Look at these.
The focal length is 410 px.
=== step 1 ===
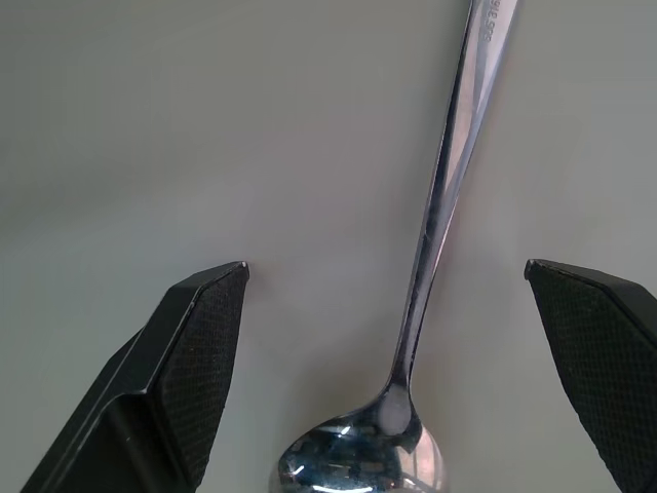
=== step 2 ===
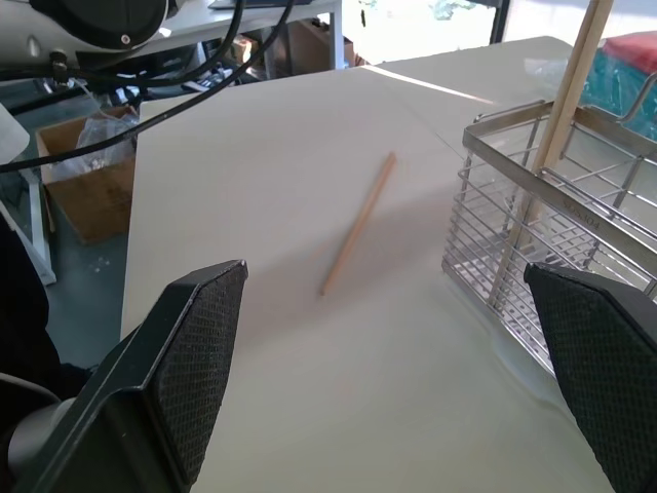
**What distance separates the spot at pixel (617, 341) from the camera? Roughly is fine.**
Roughly 7 centimetres.

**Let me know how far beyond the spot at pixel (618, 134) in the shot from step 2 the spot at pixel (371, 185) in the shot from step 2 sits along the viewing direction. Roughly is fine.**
Roughly 22 centimetres.

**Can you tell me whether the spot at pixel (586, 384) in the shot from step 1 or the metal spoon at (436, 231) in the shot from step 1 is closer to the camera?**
The spot at pixel (586, 384) in the shot from step 1.

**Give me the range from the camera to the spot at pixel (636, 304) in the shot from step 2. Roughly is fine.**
Roughly 7 centimetres.

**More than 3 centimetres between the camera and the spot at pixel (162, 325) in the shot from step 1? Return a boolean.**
True

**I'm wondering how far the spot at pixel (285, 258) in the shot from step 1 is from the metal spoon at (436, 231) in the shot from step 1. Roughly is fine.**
Roughly 4 centimetres.

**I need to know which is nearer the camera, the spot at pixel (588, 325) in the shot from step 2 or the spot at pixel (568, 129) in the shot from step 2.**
The spot at pixel (588, 325) in the shot from step 2.

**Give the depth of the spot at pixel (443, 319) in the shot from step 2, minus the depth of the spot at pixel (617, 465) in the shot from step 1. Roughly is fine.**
25 centimetres.

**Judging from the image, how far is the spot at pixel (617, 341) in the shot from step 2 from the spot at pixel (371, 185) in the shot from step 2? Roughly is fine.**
Roughly 40 centimetres.

